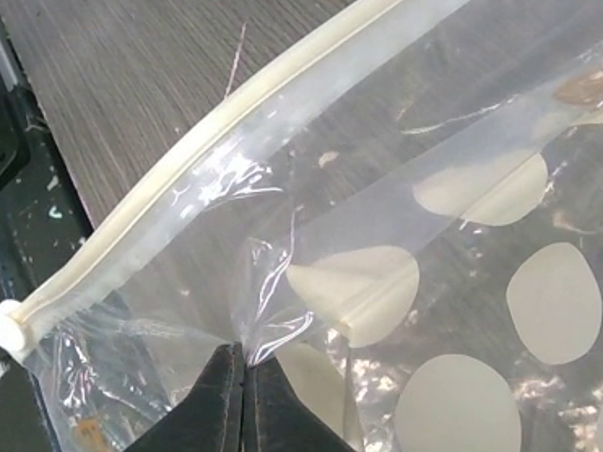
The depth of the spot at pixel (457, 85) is 23.9 cm.
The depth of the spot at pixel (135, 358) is 27.7 cm.
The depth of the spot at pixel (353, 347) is 22.3 cm.
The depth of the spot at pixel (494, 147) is 22.4 cm.
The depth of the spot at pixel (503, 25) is 23.7 cm.
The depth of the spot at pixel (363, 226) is 23.9 cm.
